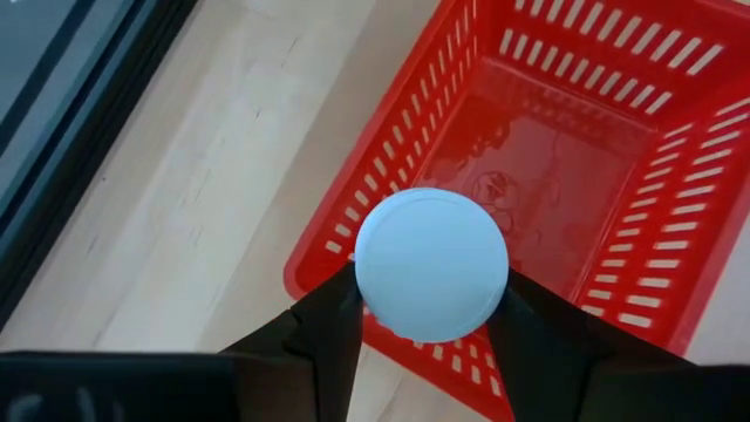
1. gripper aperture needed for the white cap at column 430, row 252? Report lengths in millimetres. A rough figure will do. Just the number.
34
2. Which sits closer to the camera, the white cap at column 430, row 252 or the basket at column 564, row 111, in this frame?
white cap
